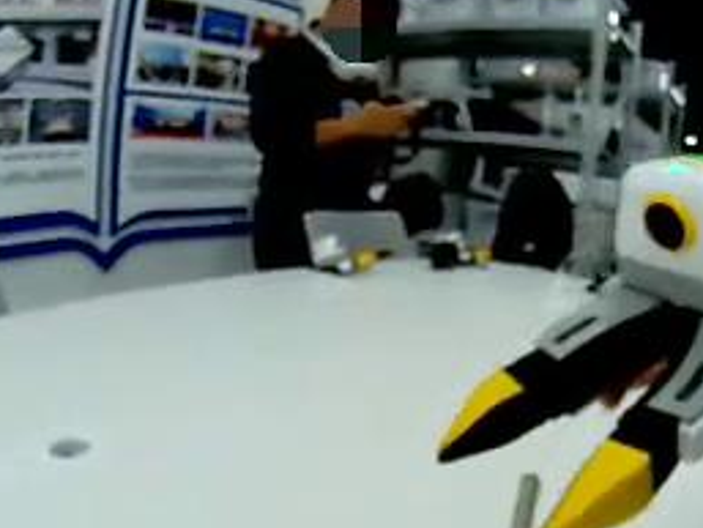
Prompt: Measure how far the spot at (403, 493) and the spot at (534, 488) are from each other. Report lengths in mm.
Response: 121 millimeters

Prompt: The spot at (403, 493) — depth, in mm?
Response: 426 millimeters

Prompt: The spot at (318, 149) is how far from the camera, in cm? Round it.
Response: 169 centimeters

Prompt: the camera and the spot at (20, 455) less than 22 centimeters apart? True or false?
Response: false

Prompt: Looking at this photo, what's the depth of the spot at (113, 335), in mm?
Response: 824 millimeters

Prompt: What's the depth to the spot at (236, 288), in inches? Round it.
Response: 47 inches

